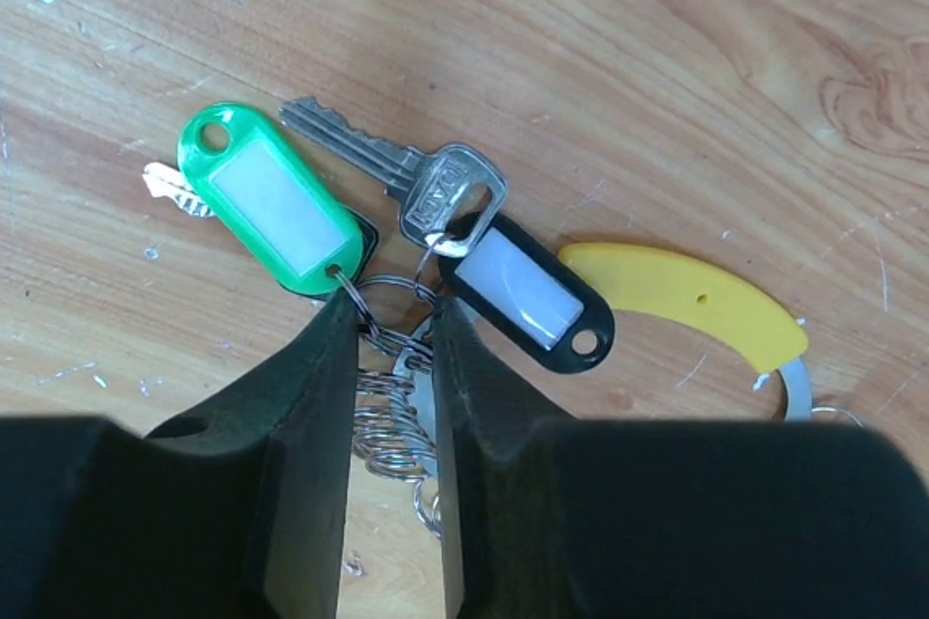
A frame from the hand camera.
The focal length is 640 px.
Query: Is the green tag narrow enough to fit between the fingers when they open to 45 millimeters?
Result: Yes.
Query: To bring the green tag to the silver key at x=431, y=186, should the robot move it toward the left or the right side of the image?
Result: right
